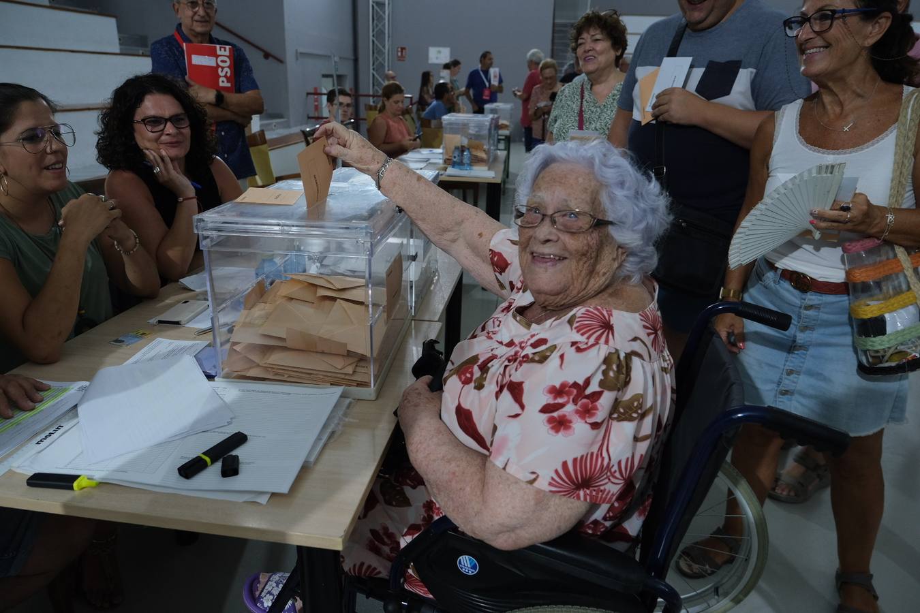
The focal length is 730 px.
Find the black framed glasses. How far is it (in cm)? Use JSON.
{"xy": [559, 218], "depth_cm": 114.8}
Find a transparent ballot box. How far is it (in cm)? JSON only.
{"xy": [309, 287], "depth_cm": 124.2}
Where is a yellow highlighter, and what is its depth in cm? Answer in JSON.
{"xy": [60, 481], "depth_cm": 98.7}
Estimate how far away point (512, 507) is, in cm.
97.5
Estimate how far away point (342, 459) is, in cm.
107.5
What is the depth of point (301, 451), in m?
1.056
